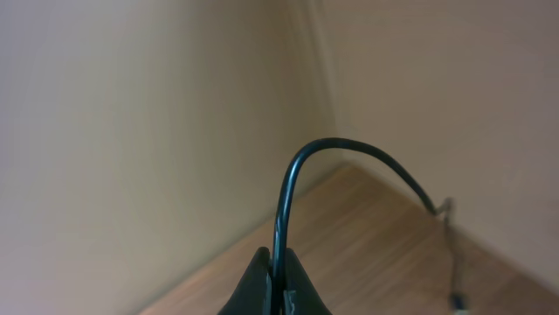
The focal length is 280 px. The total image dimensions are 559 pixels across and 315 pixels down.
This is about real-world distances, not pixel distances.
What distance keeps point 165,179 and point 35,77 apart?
9.36 inches

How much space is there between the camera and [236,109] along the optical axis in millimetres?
524

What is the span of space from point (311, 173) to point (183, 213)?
0.304 m

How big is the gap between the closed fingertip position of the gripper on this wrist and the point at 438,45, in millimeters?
360

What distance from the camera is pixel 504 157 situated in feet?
1.147

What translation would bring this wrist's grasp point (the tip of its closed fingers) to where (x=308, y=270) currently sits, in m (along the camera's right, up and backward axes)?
(0.062, -0.184, -0.450)

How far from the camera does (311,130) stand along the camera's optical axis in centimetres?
63.1

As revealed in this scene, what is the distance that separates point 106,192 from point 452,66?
1.788 feet

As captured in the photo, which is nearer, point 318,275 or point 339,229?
point 318,275

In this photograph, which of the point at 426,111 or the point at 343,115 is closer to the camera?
the point at 426,111

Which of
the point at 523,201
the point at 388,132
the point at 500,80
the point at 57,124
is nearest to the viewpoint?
the point at 500,80

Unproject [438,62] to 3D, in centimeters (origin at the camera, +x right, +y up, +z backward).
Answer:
(20.5, 11.9, -35.6)

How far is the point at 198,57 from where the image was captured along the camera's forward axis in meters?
0.452

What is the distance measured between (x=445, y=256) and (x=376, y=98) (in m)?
0.295

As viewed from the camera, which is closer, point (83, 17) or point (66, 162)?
point (83, 17)

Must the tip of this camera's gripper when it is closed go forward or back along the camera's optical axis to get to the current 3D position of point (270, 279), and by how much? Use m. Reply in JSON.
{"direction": "back", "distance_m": 0.021}

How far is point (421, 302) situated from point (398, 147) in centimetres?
25.6

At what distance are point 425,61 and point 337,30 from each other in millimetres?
169

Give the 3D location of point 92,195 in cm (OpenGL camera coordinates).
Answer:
(-30.5, -6.4, -46.5)

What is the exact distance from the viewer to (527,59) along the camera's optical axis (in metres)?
0.275

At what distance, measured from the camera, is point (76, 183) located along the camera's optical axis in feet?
1.462

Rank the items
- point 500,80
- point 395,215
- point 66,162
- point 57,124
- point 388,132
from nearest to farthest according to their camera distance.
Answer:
point 500,80 → point 57,124 → point 66,162 → point 388,132 → point 395,215

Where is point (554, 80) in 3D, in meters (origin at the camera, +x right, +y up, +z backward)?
(0.262, 0.072, -0.266)

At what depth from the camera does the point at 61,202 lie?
44.7 cm

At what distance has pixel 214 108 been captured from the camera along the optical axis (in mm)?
503

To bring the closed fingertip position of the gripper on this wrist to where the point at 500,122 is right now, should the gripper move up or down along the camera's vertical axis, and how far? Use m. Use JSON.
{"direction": "up", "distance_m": 0.075}

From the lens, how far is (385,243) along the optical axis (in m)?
0.531
